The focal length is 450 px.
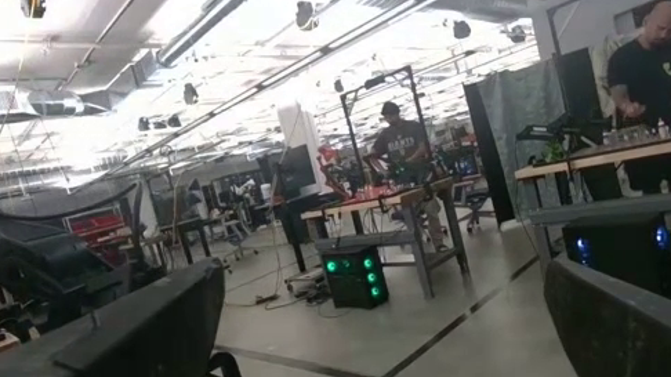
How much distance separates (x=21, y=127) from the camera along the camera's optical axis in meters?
4.585

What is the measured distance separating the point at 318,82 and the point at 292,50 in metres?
0.495

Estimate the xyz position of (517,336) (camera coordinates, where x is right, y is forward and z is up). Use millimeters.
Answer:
(1002, 2397, -814)

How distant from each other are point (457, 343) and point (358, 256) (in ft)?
3.784

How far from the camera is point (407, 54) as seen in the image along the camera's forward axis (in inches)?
194.98

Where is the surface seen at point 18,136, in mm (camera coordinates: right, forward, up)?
(-3182, 4571, 523)

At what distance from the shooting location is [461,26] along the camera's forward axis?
483.7 centimetres

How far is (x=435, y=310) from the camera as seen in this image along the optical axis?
306.8 centimetres

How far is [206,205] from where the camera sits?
492.3cm

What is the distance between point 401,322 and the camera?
3036 millimetres

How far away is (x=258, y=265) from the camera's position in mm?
5027

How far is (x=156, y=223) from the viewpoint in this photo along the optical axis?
4.794 meters

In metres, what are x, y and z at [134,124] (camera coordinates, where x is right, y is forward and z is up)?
(-2.149, 4.874, 0.676)

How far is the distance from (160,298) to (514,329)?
8.982 ft

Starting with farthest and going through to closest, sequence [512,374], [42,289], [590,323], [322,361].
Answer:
[322,361], [512,374], [42,289], [590,323]

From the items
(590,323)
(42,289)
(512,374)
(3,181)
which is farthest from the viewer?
(3,181)

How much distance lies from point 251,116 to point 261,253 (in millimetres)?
1537

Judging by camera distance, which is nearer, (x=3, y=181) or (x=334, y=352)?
(x=334, y=352)

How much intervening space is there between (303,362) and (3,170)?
376.3 centimetres

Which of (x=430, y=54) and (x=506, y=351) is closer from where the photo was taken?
(x=506, y=351)

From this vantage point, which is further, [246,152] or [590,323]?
[246,152]

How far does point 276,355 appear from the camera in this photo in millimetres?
3027

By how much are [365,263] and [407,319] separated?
1.963ft
